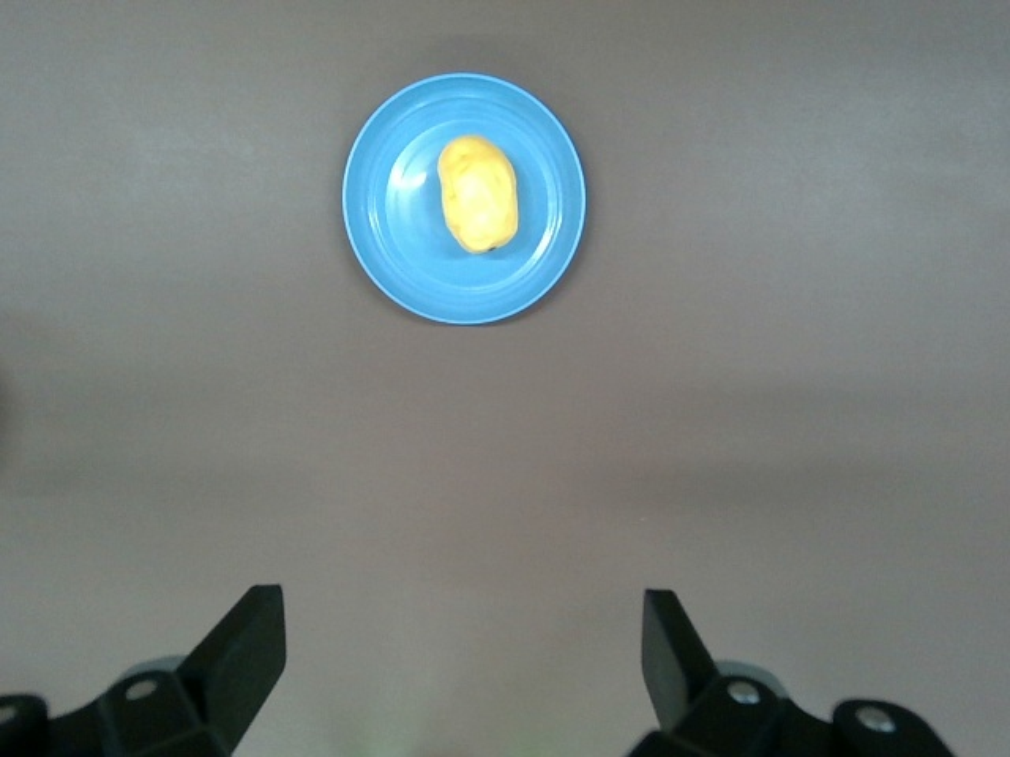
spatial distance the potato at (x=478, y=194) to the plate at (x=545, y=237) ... 2.9in
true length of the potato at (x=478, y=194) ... 3.5in
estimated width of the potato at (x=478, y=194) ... 2.3in
